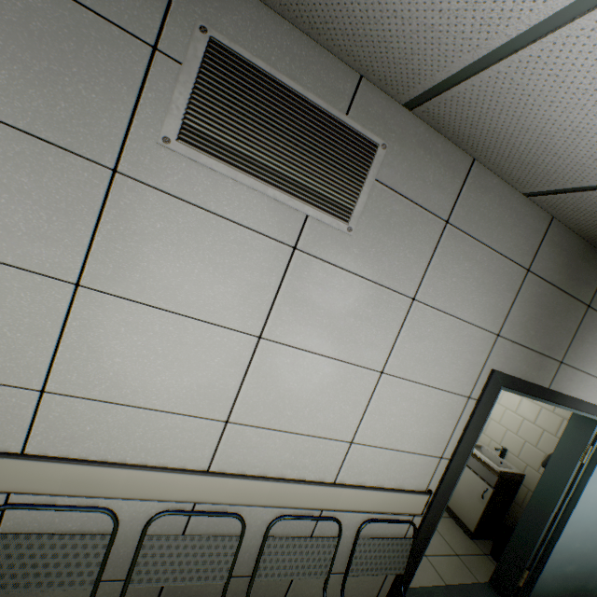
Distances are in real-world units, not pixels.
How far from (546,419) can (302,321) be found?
13.4 ft

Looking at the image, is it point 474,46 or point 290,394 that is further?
point 290,394

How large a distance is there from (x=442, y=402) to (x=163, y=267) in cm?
196

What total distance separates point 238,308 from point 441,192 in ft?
4.29

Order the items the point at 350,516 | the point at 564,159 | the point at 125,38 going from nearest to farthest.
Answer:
the point at 125,38 → the point at 564,159 → the point at 350,516

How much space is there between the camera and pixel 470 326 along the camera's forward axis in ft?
6.54

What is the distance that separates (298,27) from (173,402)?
177cm

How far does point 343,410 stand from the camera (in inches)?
71.1

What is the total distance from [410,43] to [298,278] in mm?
1042

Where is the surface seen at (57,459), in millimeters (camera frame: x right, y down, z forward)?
(-1056, 705, 1308)

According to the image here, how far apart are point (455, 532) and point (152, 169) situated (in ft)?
16.5

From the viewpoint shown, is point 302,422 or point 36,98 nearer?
point 36,98

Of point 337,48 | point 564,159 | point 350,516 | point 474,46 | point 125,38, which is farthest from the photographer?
point 350,516

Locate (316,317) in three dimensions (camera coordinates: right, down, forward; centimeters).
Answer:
(10, 10, 161)

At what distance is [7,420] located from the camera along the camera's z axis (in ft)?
4.10

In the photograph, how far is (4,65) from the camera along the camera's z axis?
3.35 feet

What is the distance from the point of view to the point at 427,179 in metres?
1.65

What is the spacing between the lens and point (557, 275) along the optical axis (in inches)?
85.2

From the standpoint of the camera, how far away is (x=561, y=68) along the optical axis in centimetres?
100

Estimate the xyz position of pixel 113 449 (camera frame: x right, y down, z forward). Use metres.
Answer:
(-0.88, 0.71, 1.42)

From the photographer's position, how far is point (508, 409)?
13.8 feet

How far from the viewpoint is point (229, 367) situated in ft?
4.96
